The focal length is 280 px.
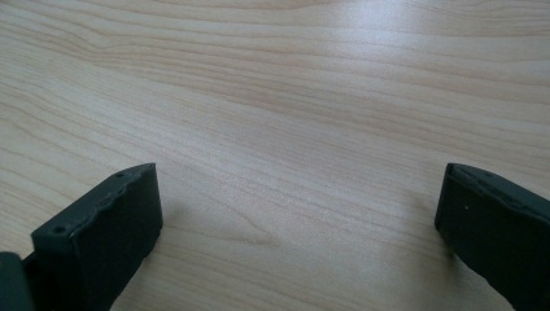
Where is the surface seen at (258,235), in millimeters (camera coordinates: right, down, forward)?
(-5, 27, 95)

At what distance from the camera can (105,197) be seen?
0.210ft

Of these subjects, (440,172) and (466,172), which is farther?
(440,172)

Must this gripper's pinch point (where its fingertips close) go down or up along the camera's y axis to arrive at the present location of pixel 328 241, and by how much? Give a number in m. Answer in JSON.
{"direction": "down", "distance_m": 0.022}

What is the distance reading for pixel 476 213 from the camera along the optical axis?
0.069 metres

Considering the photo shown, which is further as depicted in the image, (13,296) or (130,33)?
(130,33)

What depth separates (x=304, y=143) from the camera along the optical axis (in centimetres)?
11.1

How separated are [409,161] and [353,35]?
69 millimetres

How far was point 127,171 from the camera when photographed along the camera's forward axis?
0.077 meters

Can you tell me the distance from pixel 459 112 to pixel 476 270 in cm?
7.1

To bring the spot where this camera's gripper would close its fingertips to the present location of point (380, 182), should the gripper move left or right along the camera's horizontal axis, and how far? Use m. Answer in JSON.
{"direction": "right", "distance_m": 0.030}

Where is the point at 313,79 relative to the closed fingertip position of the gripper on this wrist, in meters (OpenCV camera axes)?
(0.008, -0.040, 0.012)

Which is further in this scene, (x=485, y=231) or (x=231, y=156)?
(x=231, y=156)

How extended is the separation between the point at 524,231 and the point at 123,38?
0.166m

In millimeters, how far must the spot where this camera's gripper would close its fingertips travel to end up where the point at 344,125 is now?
27

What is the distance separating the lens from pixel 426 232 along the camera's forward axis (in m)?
0.095

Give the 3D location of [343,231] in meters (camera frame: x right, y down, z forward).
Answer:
(0.023, 0.026, 0.096)

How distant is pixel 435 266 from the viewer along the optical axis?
0.090 m

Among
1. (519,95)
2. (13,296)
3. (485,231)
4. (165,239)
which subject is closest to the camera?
(13,296)

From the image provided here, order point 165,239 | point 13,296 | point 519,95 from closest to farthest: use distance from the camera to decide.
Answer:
point 13,296 → point 165,239 → point 519,95

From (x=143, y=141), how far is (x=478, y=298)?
12.8 centimetres

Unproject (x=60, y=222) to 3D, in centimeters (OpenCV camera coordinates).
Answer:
(-4.3, 1.3, 5.6)

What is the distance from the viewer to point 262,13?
0.145m

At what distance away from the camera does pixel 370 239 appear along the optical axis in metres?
0.094

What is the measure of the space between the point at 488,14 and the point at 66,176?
0.208 metres

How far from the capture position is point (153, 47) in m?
0.135

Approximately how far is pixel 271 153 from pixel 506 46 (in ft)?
0.413
